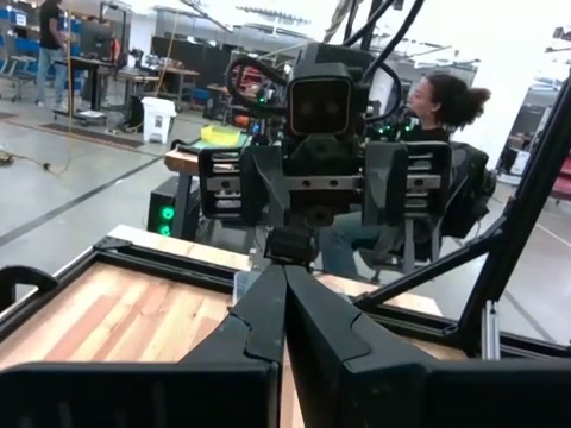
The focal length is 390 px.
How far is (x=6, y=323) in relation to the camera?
0.51 meters

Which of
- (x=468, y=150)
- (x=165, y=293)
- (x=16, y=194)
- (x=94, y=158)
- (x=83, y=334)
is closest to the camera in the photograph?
(x=83, y=334)

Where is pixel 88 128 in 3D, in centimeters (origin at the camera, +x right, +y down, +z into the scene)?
(-287.7, -124.4, 537.1)

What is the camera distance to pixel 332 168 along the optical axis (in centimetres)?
30.0

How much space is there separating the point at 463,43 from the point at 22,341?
536.5 centimetres

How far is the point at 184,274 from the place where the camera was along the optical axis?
74.6 cm

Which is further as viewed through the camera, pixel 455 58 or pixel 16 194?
pixel 455 58

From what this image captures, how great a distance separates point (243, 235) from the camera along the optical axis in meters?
2.85

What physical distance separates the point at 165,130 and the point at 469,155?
4208mm

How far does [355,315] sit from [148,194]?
3.87 metres

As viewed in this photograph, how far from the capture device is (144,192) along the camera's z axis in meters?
3.73

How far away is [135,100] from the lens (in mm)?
5390

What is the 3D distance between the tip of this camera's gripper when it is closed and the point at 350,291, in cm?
76.1

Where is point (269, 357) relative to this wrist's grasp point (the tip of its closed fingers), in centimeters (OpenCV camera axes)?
(-0.2, 0.2, -5.1)

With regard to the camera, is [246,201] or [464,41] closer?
[246,201]

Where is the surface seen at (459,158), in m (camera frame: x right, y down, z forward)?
(0.839, -0.268, 1.948)

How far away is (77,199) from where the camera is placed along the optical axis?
3225mm

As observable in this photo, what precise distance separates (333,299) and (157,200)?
2273 millimetres

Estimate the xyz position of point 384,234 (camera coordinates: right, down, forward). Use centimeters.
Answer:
(47.3, 10.1, 190.9)

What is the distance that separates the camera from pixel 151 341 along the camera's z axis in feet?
1.86

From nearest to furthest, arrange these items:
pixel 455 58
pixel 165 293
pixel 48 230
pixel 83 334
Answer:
pixel 83 334 < pixel 165 293 < pixel 48 230 < pixel 455 58

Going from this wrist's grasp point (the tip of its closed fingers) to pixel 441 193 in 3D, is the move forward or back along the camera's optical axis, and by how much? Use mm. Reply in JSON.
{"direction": "forward", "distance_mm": 188}

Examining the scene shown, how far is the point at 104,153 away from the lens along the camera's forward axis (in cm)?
461.5

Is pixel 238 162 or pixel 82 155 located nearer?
pixel 238 162

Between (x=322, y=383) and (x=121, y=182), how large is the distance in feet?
13.66

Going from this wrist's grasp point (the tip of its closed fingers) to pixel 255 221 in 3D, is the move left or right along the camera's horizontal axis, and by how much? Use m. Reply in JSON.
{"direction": "left", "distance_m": 0.024}

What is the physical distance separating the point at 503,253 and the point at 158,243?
26.58 inches
